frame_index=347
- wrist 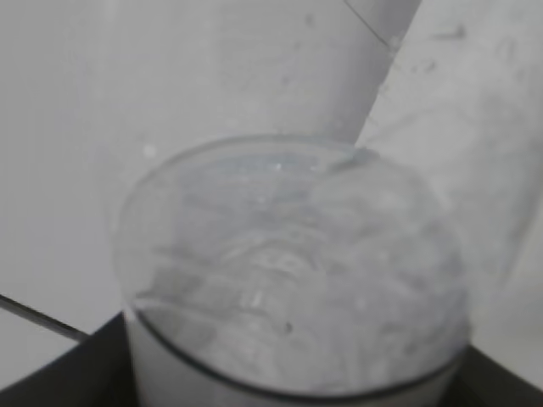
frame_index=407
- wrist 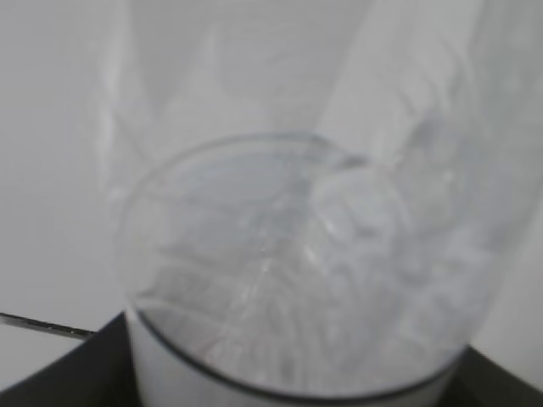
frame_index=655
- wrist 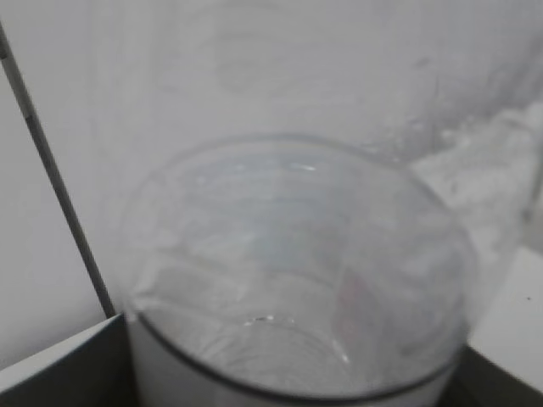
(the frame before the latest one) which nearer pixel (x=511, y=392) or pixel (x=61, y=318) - pixel (x=511, y=392)
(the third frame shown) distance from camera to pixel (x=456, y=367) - 0.076 metres
